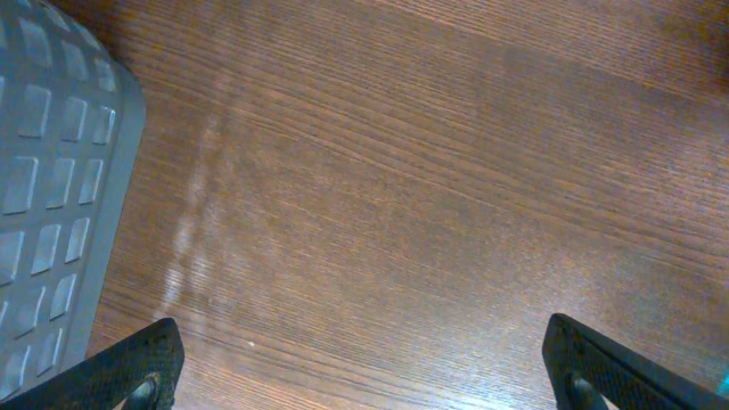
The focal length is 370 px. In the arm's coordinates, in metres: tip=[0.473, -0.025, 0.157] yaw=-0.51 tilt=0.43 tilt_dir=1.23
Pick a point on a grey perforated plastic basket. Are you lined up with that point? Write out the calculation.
Grey perforated plastic basket: pixel (72, 100)
Going straight down, the gripper lands at: (381, 245)
Offset right in the picture ≈ -0.153 m
Offset up in the picture ≈ 0.082 m
Picture right, in the arm's axes = (cos(yaw), sin(yaw)) = (cos(-0.51), sin(-0.51)) = (0.873, -0.488)
Picture up, in the arm's axes = (-sin(yaw), cos(yaw)) = (0.488, 0.873)
Move = offset right · picture right + offset up · picture up = -0.153 · (0.873, -0.488) + 0.082 · (0.488, 0.873) = (-0.094, 0.146) m
Target = tip + move = (0.473, -0.025) + (-0.094, 0.146) = (0.379, 0.121) m
Length of the move = √((-0.094)² + 0.146²) = 0.174 m
Lined up (within 0.02 m)? 0.174 ≥ 0.02, so no
